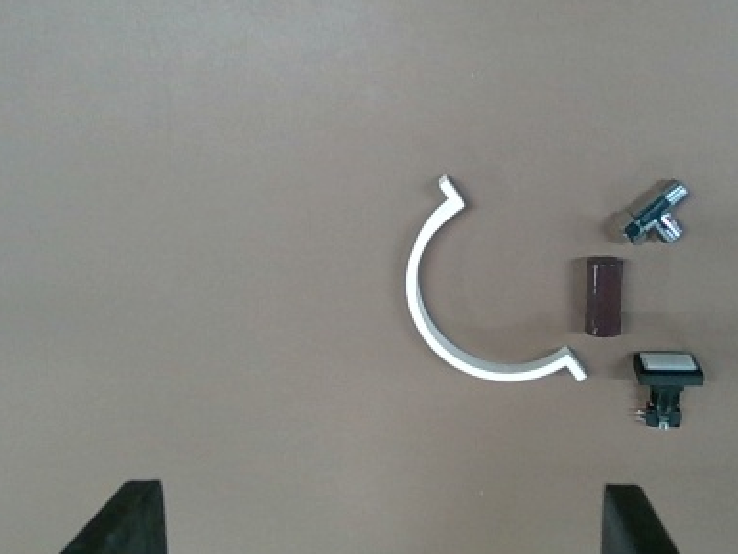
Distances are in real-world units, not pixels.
spatial distance point (236,399) to point (671,294) ... 386mm
point (280,230) depth from viewpoint ... 632mm
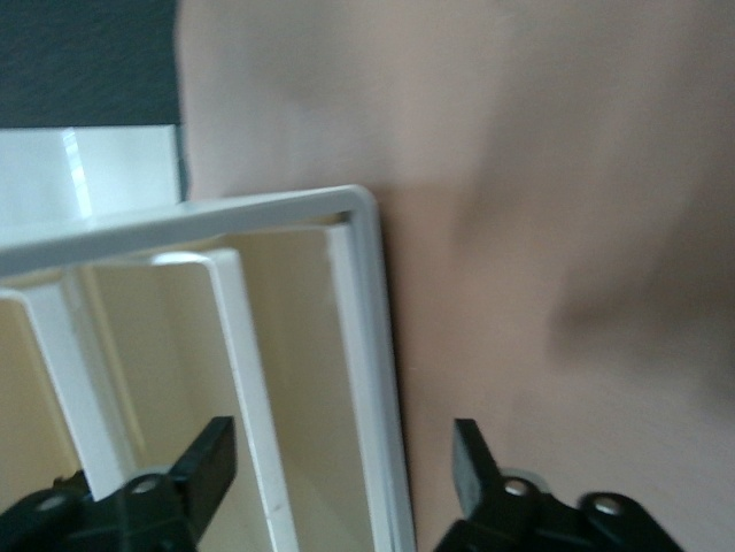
spatial distance point (350,324) to point (716,270) ... 177mm
point (716,270) depth from viewpoint ... 121mm
